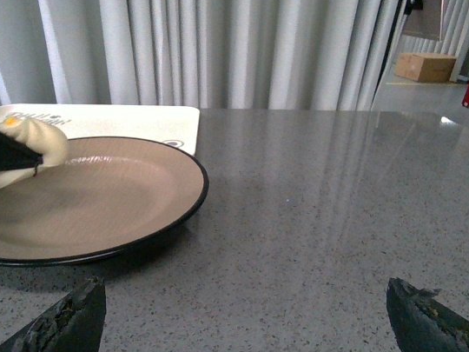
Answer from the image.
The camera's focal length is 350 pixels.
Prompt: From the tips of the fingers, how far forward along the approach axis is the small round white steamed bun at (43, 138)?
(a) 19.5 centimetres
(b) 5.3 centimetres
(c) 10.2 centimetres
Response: (a)

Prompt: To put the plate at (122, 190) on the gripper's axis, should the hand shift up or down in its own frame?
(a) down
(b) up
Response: (a)

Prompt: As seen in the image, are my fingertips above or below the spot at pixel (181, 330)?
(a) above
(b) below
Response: (a)

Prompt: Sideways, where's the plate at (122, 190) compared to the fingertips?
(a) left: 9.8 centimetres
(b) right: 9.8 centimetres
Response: (a)

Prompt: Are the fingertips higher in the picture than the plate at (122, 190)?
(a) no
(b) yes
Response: (a)

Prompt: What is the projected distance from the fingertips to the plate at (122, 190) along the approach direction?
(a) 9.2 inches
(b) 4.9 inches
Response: (a)

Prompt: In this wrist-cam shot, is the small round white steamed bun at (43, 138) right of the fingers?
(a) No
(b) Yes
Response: (a)

